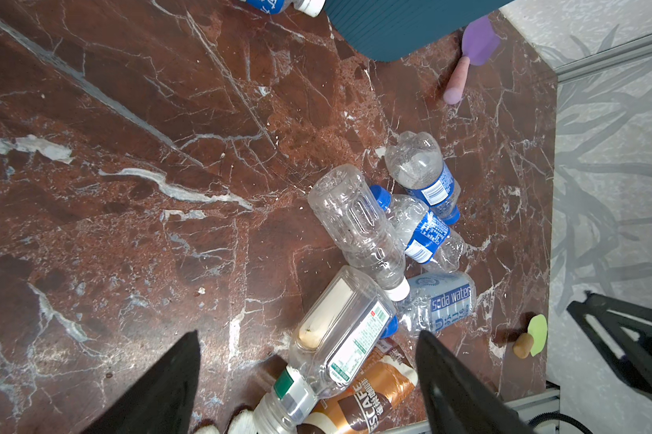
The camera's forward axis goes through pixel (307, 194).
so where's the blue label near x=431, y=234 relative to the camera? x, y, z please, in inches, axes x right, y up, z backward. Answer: (6.2, -1.8, -13.2)
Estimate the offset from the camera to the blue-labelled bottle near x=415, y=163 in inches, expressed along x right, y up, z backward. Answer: (4.9, 1.4, -12.1)
